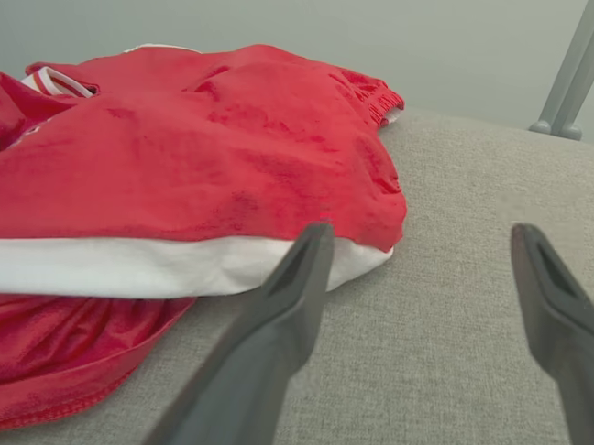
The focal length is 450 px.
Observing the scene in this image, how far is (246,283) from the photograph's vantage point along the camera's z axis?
18.7 cm

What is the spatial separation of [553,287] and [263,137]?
0.489 feet

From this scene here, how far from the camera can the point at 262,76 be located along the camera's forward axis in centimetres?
24.2

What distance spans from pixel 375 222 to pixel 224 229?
6.1cm

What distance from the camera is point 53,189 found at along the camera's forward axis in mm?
183

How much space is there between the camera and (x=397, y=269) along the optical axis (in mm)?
223

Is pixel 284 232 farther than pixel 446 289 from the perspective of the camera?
No

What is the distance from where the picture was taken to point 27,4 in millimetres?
663

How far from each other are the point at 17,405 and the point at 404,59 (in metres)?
0.611

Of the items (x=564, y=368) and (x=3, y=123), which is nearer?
(x=564, y=368)

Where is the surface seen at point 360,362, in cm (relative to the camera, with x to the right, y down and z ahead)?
(2.6, 5.8, 18.6)

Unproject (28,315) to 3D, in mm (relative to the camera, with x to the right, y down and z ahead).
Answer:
(-87, 31, 171)

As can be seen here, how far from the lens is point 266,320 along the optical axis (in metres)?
0.085

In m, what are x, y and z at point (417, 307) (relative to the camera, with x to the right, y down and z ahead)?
(0.056, 0.041, 0.206)

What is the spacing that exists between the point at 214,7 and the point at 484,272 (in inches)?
22.05

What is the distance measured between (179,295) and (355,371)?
0.242 feet

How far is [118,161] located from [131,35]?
553 mm

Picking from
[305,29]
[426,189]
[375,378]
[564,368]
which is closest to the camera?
[564,368]

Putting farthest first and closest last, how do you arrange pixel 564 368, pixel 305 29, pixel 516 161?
pixel 305 29, pixel 516 161, pixel 564 368

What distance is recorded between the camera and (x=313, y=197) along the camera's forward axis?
0.597 feet

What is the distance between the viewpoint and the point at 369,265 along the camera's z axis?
0.199m

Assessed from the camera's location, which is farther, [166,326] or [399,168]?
[399,168]

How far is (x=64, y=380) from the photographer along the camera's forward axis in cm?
16.1
